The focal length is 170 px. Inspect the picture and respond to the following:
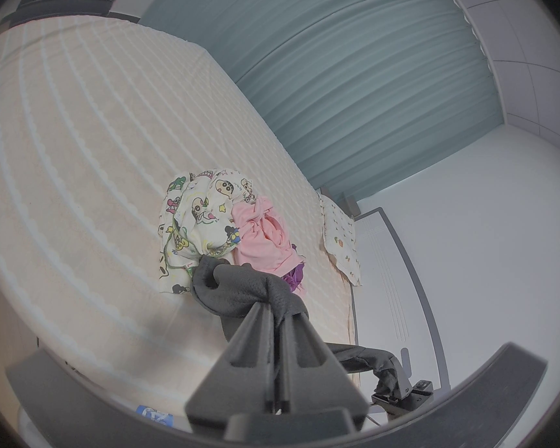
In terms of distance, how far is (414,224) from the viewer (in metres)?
1.094

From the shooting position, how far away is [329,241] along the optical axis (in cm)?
95.7

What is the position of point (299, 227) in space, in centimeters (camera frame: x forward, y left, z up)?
(81.4, -9.5, -1.5)

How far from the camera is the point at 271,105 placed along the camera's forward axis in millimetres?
1320

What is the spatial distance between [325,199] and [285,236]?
0.963m

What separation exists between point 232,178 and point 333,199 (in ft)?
5.246

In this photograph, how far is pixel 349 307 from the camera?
0.935 meters

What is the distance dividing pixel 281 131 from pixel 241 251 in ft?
4.692

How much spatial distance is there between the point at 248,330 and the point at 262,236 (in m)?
0.349

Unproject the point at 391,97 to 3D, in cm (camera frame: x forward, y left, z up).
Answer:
(108.1, -99.9, 110.0)

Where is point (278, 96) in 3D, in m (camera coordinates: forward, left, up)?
(1.263, 0.010, 1.134)

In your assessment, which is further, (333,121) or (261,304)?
(333,121)

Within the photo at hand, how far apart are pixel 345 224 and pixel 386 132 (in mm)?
973

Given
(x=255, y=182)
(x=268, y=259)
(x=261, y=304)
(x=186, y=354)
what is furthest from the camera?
(x=255, y=182)

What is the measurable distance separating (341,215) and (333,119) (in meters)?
0.867

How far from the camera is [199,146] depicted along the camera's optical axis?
0.448 metres

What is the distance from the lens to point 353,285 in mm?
1064

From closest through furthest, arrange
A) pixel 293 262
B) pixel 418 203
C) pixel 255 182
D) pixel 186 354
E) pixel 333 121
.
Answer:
pixel 186 354
pixel 293 262
pixel 255 182
pixel 418 203
pixel 333 121

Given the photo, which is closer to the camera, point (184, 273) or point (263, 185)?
point (184, 273)

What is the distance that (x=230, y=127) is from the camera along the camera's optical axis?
25.91 inches

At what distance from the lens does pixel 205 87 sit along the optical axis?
23.87 inches

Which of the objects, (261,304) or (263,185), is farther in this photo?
(263,185)

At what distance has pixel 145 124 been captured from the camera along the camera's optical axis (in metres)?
0.300
